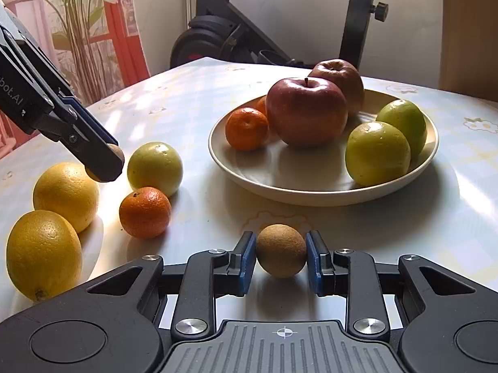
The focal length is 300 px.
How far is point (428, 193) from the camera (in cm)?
19.8
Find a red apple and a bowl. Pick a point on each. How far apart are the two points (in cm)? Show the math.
Red apple: at (307, 109), depth ≈ 22.6 cm
Bowl: at (278, 171), depth ≈ 24.2 cm
Gap in the image plane ≈ 5.2 cm
Depth gap = 24.2 − 22.6 = 1.6 cm
Straight-line distance = √(gap in the image plane² + depth gap²) = √(5.2² + 1.6²) = 5.4 cm
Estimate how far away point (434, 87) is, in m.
0.912
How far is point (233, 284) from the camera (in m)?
0.090
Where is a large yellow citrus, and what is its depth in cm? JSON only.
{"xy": [63, 189], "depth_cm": 17.7}
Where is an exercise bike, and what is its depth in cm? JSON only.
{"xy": [219, 32], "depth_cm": 98.3}
